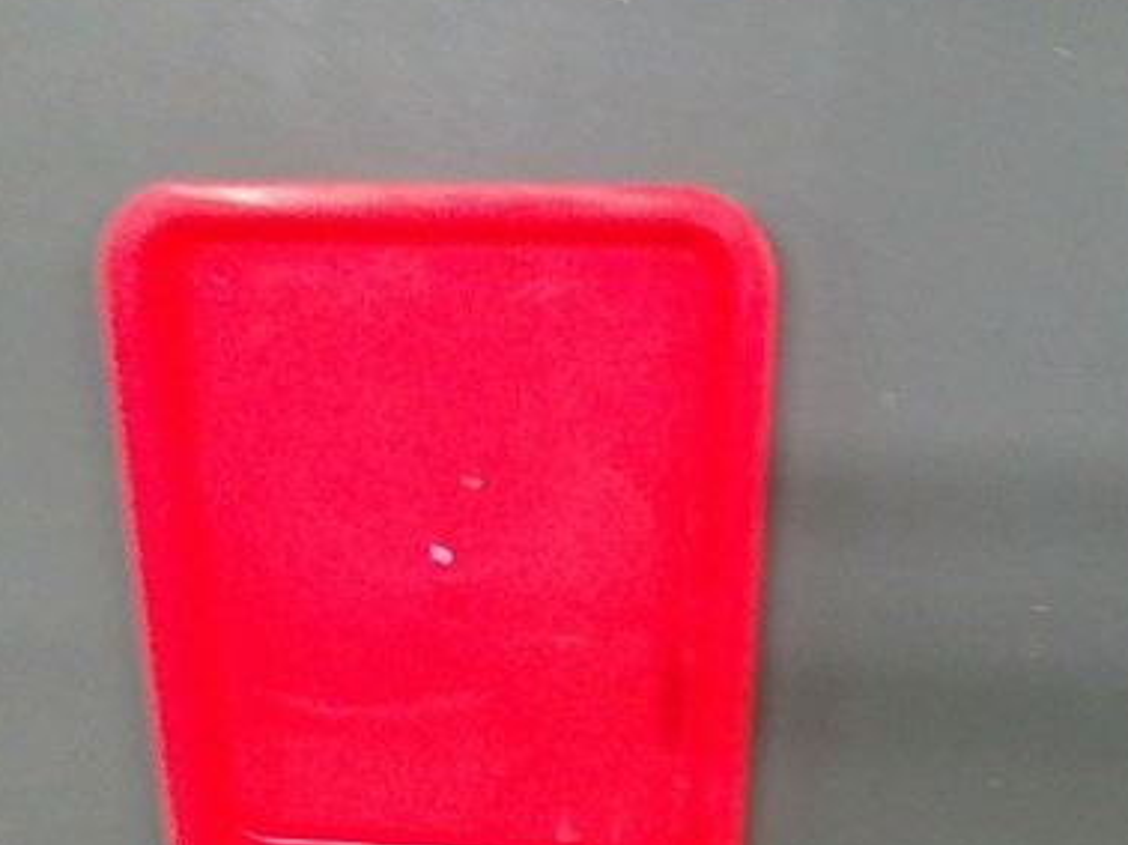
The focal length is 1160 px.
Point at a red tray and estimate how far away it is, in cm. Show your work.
Location: (443, 428)
Edge pixels: (138, 555), (756, 560)
Span in the image = √((756 − 138)² + (560 − 555)²) = 618 px
Actual span ≈ 26.7 cm
Depth = focal length × actual span / span in the image = 1160 × 26.7 / 618 = 50.1 cm
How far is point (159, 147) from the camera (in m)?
0.469
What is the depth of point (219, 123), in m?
0.464
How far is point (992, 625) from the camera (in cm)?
50.7
